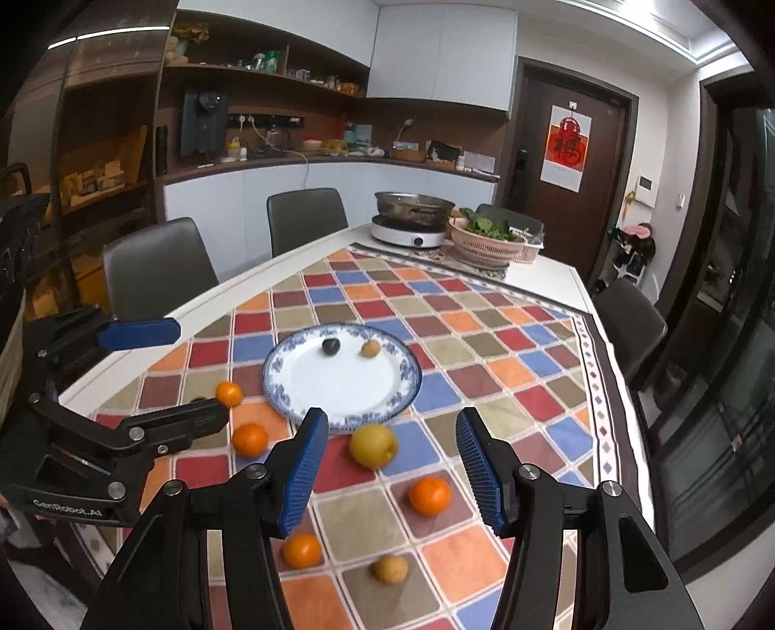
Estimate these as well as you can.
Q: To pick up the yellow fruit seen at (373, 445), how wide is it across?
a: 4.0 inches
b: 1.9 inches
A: b: 1.9 inches
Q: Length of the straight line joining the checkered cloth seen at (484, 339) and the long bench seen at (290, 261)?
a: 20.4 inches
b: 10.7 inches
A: a: 20.4 inches
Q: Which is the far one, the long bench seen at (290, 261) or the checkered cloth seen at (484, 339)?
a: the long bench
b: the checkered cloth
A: a: the long bench
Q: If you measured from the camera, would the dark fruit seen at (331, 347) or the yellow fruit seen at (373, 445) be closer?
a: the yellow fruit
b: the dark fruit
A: a: the yellow fruit
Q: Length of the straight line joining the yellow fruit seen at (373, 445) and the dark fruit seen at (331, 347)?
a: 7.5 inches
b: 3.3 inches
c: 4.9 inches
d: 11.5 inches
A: a: 7.5 inches
